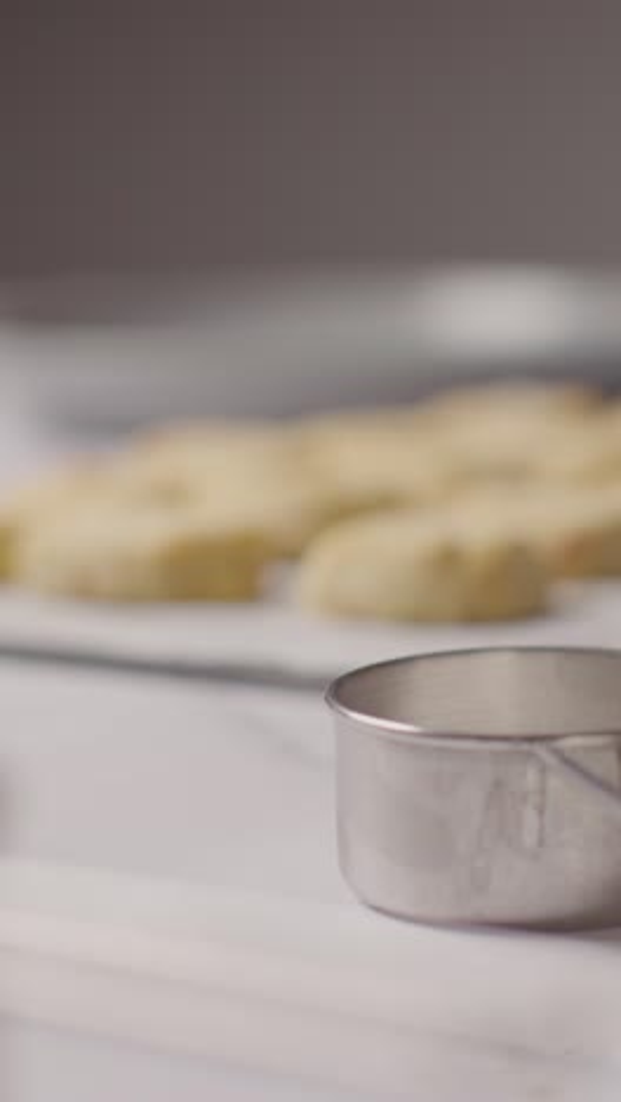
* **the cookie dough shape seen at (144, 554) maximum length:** 0.056 m
